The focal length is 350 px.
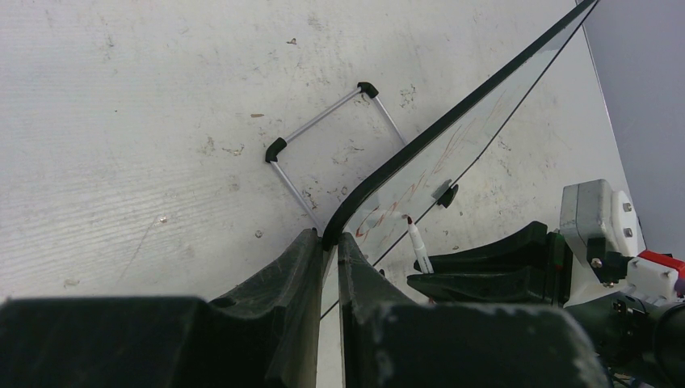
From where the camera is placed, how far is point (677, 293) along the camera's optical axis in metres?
0.169

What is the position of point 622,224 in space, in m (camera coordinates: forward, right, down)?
(0.198, 0.162, 0.015)

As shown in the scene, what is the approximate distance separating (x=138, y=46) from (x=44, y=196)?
0.448ft

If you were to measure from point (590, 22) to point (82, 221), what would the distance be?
95.8cm

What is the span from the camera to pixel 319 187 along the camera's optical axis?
0.347m

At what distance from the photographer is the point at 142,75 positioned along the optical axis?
0.281 meters

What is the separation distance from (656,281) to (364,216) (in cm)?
15.1

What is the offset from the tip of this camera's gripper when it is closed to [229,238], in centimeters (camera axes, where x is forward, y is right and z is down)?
(14.7, -9.0, 1.7)

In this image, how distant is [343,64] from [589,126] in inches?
20.82

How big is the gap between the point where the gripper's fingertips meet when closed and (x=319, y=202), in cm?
19.6

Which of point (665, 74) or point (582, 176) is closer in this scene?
point (582, 176)

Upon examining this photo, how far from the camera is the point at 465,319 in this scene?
32 millimetres

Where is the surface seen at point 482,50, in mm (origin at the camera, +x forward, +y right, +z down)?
(514, 211, -219)

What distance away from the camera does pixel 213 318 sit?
0.041m

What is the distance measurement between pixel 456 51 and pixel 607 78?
1.574ft

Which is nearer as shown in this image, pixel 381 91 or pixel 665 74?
pixel 381 91

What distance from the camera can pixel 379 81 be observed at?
1.333 feet

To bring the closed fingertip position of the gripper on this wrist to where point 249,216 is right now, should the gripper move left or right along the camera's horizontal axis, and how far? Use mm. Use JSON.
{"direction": "left", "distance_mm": 75}

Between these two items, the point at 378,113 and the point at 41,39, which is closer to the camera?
the point at 41,39

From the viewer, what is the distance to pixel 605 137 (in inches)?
26.37

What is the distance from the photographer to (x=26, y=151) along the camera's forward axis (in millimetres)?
237

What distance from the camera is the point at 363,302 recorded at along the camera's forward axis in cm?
7.5

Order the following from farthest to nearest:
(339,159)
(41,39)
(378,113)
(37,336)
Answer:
(378,113)
(339,159)
(41,39)
(37,336)

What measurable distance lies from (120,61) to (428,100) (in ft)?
1.086

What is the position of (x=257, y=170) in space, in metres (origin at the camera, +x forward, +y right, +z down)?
(0.318, -0.076, -0.025)

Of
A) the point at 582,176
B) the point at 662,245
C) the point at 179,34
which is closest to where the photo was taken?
the point at 179,34

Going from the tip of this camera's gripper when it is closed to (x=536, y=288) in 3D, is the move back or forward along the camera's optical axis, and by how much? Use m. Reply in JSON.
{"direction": "forward", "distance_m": 0.084}
